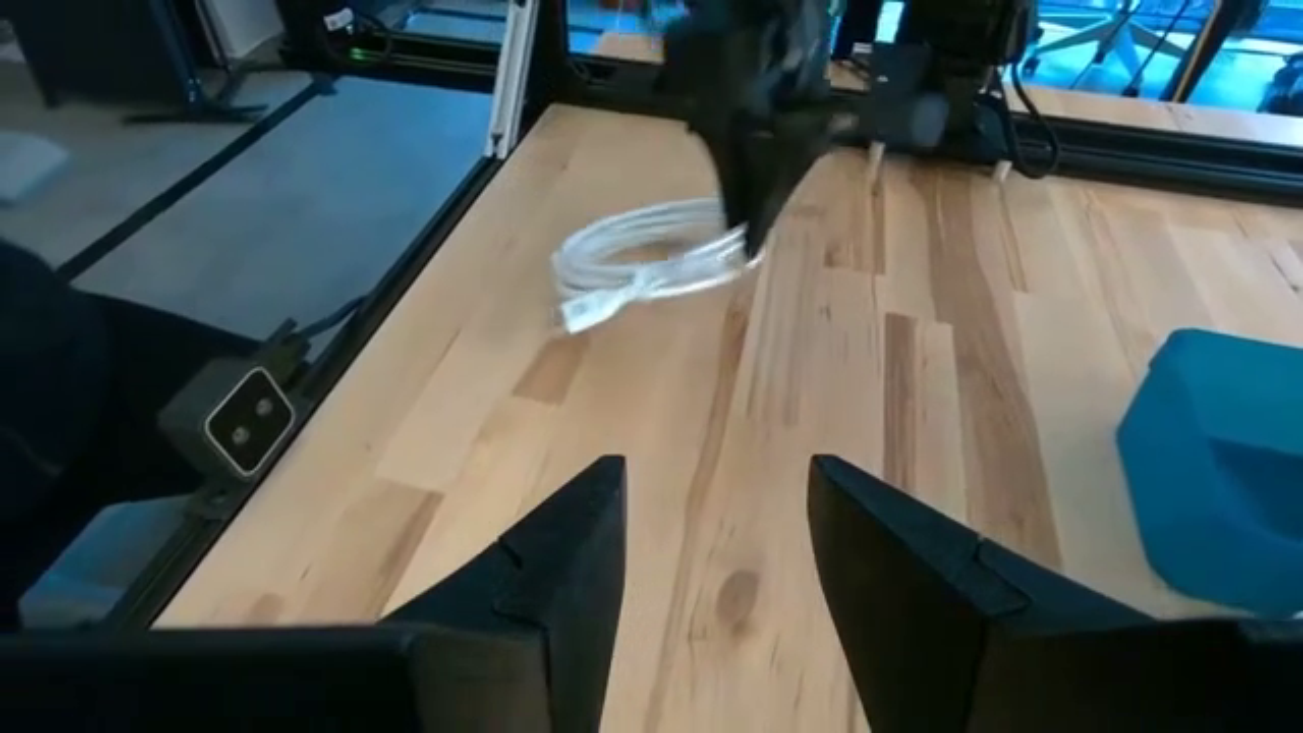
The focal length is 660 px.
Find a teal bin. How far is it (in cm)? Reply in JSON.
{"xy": [1202, 450], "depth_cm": 29.6}
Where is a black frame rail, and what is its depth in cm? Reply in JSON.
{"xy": [1155, 159], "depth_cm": 57.5}
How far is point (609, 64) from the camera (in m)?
0.668
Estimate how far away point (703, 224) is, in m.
0.480
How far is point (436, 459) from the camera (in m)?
0.354
